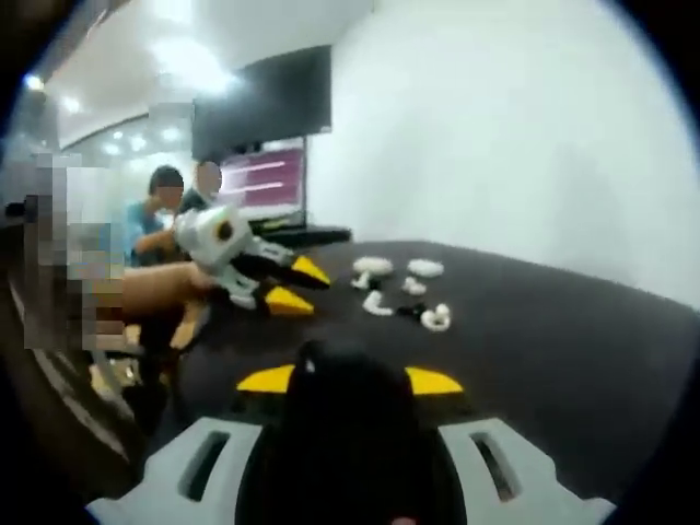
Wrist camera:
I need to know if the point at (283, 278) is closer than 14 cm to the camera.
No
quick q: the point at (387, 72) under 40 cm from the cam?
No
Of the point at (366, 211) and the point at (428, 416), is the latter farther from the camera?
No
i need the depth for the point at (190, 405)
9.6 cm
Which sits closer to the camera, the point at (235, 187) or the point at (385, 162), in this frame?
The point at (235, 187)
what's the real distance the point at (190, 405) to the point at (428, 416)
13.2 cm
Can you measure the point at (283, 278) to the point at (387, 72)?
120.0 cm
